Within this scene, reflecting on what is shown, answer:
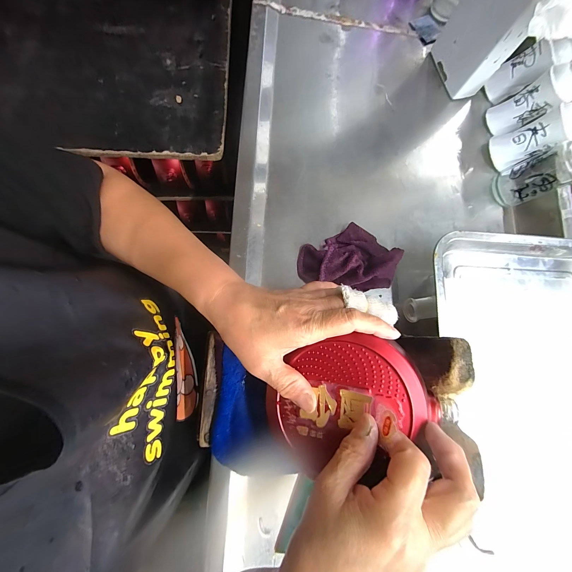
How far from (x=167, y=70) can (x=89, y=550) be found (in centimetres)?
61.9

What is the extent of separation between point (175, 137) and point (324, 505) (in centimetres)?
51.0

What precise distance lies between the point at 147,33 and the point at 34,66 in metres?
0.198

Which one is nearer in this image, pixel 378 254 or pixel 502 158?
pixel 378 254

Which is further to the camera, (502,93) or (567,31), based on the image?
(502,93)

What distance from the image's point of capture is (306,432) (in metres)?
0.217

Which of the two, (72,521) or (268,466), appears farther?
(268,466)

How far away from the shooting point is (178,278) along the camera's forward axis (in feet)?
0.774

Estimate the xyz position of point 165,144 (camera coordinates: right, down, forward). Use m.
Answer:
(-0.198, -0.232, 0.421)

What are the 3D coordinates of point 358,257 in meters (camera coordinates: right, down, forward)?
(0.096, -0.037, 0.343)

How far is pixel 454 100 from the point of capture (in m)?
0.448

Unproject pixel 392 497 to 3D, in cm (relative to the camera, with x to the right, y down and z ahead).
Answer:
(6.2, 12.3, 14.9)

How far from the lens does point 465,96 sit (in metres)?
0.445

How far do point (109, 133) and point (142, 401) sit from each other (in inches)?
16.94

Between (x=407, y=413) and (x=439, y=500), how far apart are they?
54mm

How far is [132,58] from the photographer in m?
0.451

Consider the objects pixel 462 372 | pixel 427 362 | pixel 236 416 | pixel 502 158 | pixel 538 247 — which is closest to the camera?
pixel 462 372

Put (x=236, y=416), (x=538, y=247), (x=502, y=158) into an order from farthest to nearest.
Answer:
(x=502, y=158) > (x=538, y=247) > (x=236, y=416)

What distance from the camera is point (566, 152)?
1.150ft

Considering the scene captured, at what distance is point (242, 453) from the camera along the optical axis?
0.855 feet

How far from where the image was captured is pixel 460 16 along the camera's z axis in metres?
0.395

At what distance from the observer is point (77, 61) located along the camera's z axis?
1.473 ft

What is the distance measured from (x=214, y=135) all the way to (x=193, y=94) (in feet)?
0.281
